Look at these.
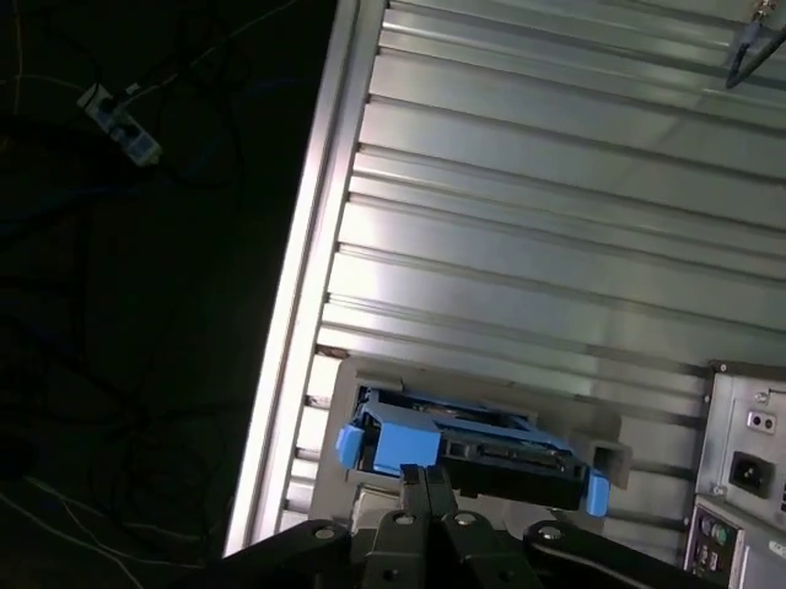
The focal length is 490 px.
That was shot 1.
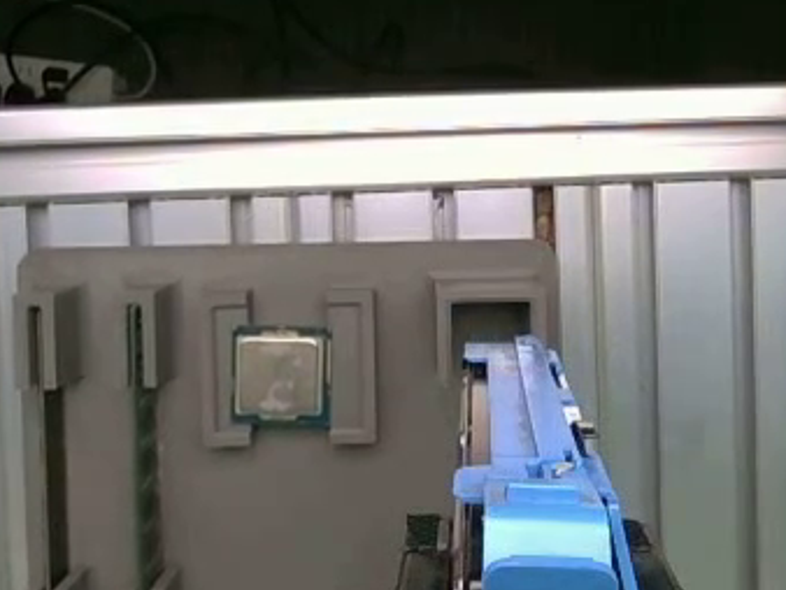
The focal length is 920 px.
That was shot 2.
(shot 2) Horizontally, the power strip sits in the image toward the left.
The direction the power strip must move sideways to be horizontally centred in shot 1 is right.
